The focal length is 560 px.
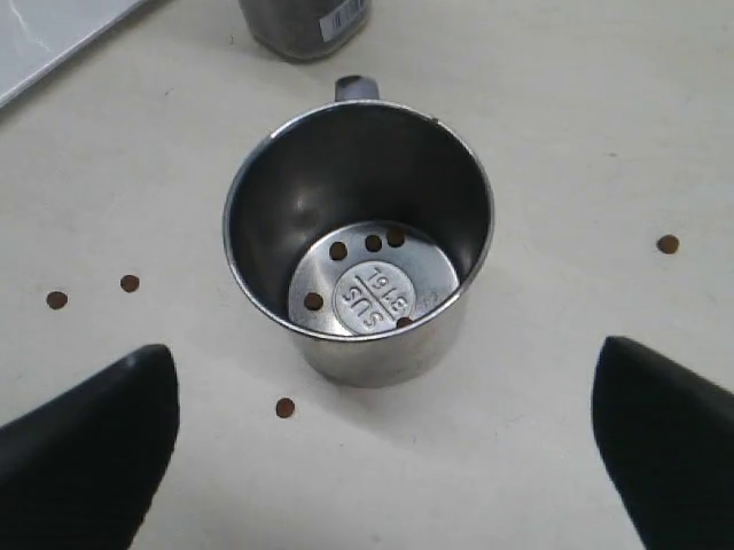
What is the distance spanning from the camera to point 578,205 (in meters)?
0.253

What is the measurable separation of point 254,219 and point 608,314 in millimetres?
145

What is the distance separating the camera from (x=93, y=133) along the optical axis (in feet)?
0.959

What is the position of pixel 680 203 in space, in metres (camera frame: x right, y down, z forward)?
(0.138, -0.021, 0.250)

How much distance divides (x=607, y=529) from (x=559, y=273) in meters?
0.097

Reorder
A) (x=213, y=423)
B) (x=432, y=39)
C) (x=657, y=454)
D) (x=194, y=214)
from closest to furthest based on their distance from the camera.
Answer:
(x=657, y=454) → (x=213, y=423) → (x=194, y=214) → (x=432, y=39)

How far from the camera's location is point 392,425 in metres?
0.216

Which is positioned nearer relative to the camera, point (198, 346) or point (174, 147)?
point (198, 346)

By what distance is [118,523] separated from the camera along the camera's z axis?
0.097 metres

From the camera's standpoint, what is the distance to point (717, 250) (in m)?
0.239

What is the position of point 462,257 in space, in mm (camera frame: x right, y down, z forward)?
(39, 2, 225)

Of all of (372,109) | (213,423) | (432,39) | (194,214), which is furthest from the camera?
(432,39)

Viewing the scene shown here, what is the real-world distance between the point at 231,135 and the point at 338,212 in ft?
0.275

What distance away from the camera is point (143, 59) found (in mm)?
314

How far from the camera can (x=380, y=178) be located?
22.6cm

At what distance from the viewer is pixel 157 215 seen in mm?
267

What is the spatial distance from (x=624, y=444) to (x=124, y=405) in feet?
0.299

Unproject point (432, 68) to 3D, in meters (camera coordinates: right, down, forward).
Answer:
(0.035, -0.096, 0.296)

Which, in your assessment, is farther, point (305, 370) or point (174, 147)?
point (174, 147)

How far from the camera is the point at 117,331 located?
24.2 cm

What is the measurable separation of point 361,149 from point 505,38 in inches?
5.43

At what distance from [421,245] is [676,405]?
157mm

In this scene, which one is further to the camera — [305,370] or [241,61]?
[241,61]
